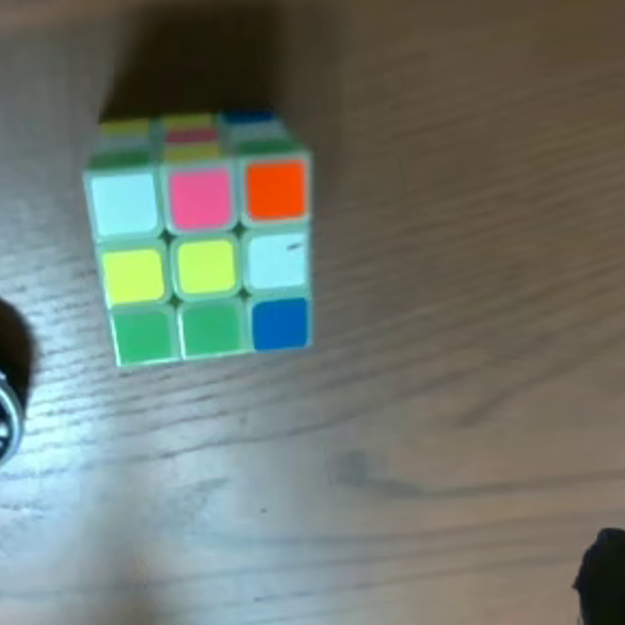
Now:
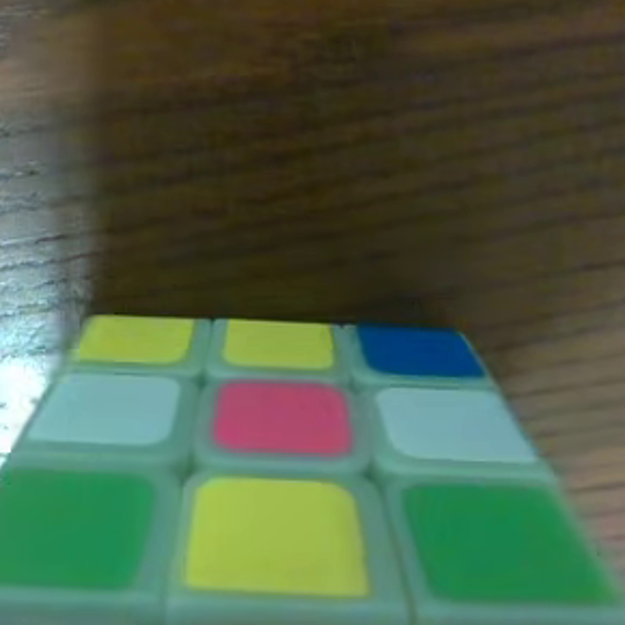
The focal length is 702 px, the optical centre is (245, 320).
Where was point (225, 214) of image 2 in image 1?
[158, 65]
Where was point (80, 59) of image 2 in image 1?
out of view
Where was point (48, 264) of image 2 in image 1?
[84, 97]
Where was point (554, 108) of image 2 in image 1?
[299, 4]
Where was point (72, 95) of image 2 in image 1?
[83, 13]
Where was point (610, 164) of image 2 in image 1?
[328, 28]
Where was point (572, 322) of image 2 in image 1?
[324, 106]
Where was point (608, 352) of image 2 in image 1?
[343, 120]
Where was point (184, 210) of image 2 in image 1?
[139, 64]
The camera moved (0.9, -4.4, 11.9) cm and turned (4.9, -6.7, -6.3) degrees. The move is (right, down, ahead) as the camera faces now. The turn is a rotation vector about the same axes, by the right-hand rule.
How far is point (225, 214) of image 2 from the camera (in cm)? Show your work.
Same point in image 1: (158, 65)
Lens distortion: small
Corrected for the turn = (158, 65) rotated by (-4.9, 6.7, 6.3) degrees = (266, 129)
Shift in y = 129 - 214 = -85 px
Pixels from centre = 129 - 320 = -191 px
Depth = (focal length × move down - pixels from centre × move ahead) / shift = (702 × (-4.4) - (-191) × 11.9) / (-85) = (-3088.8 - (-2272.9)) / (-85) = -815.9 / (-85) = 9.6 cm
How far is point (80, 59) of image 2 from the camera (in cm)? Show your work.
Same point in image 1: out of view, so can't triangulate
Estimated depth ≈ 9.0 cm
